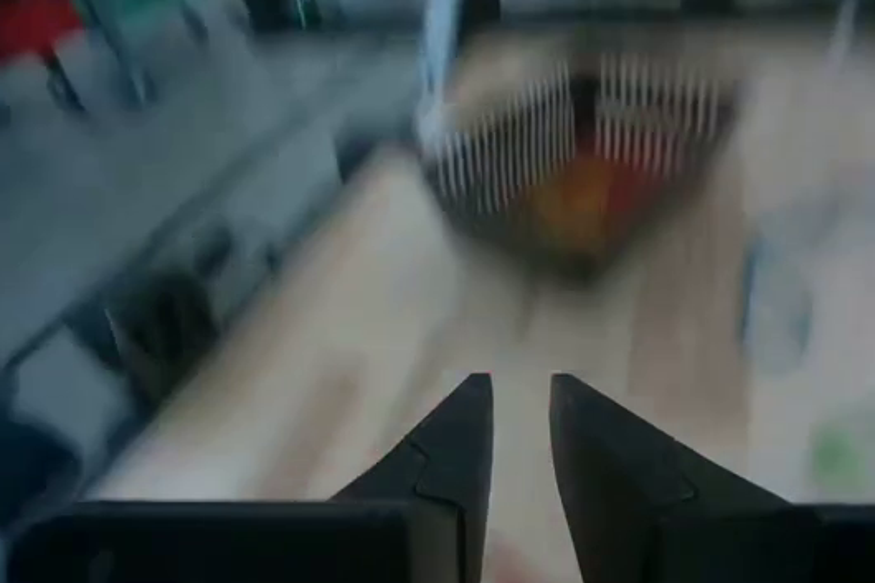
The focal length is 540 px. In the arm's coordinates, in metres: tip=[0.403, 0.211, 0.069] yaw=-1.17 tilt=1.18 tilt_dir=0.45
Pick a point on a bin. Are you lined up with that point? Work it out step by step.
Bin: pixel (578, 182)
Where the gripper would land if lowered straight down: (534, 558)
Error right in the picture ≈ 0.041 m
Error up in the picture ≈ 0.200 m
Picture right, in the arm's axes = (cos(yaw), sin(yaw)) = (cos(-1.17), sin(-1.17)) = (0.390, -0.921)
Picture up, in the arm's axes = (-sin(yaw), cos(yaw)) = (0.921, 0.390)
Move = error right · picture right + error up · picture up = 0.041 · (0.390, -0.921) + 0.200 · (0.921, 0.390) = (0.200, 0.040) m
Goal = tip + move = (0.403, 0.211) + (0.200, 0.040) = (0.603, 0.251) m
Length of the move = √(0.200² + 0.040²) = 0.204 m
Lined up (within 0.02 m)? 0.204 ≥ 0.02, so no
